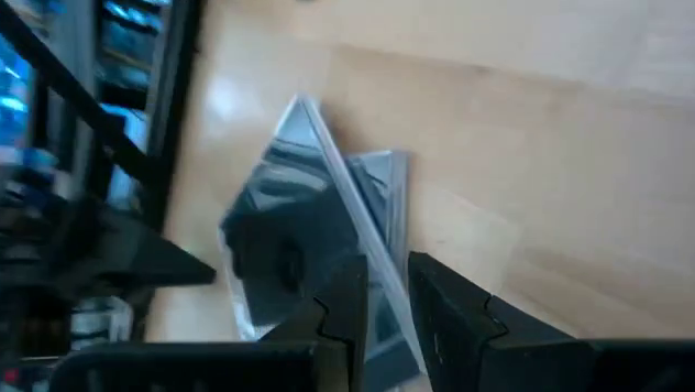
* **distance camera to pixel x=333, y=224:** 0.15 m
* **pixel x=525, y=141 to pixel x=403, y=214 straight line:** 0.05 m
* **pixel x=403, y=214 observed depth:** 0.14 m
